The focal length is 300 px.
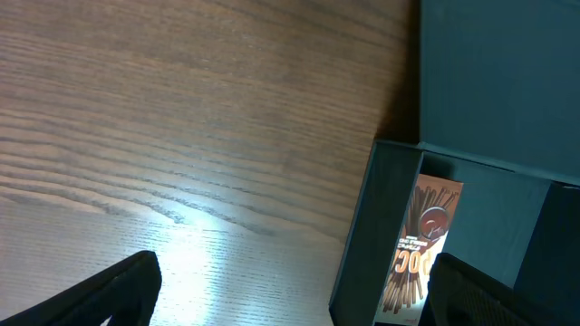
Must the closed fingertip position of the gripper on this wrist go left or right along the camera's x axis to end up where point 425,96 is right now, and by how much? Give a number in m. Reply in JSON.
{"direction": "right", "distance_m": 0.097}

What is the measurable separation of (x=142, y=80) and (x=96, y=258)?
0.556 ft

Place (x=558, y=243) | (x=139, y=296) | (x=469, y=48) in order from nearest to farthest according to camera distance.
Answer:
(x=139, y=296), (x=469, y=48), (x=558, y=243)

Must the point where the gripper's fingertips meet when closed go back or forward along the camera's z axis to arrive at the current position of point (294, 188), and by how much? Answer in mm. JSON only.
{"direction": "forward", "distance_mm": 184}

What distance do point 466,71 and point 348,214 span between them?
158mm

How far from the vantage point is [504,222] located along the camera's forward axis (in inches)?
12.14

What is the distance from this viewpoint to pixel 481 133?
211 millimetres

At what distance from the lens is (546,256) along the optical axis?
0.30 metres

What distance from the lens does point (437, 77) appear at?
21.9 centimetres

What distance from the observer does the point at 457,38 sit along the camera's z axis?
236 millimetres

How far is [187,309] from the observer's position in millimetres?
288

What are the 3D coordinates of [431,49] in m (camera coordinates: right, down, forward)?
(0.108, -0.088, 0.226)

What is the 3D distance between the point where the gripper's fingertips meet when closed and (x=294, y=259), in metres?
0.20

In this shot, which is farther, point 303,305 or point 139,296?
point 303,305

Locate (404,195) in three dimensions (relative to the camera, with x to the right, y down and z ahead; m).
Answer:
(0.082, 0.023, 0.213)

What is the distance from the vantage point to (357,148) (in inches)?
11.01

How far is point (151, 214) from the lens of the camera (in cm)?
26.9

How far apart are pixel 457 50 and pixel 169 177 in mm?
265

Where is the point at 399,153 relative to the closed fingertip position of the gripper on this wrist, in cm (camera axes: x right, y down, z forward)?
(8.5, -4.1, 13.6)

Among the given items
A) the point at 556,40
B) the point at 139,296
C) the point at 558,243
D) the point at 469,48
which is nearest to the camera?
the point at 139,296

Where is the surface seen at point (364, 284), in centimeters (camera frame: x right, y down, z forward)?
(6.1, 10.2, 24.7)

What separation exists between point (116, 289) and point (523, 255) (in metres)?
0.39

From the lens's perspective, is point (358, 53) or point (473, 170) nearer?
point (358, 53)

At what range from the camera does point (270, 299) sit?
0.29m

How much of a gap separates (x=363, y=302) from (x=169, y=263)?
180 millimetres

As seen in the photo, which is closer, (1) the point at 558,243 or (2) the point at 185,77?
(2) the point at 185,77

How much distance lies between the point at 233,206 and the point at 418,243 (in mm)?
171
